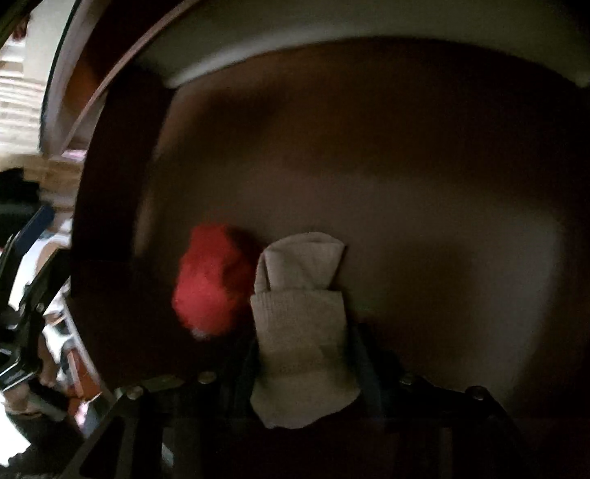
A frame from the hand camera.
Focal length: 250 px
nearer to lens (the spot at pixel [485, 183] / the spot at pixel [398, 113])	the spot at pixel [485, 183]
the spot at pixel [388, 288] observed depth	4.8 inches
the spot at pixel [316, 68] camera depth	6.0 inches
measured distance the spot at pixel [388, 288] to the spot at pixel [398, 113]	4.0 inches
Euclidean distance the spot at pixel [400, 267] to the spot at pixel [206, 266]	4.4 inches
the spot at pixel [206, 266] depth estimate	5.8 inches
